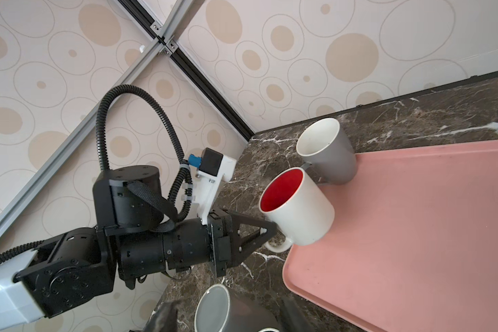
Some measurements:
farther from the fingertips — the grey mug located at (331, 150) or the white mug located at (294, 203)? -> the grey mug
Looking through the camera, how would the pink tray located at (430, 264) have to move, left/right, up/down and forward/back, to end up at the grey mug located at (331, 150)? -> 7.6 centimetres left, 14.1 centimetres up, 9.9 centimetres forward
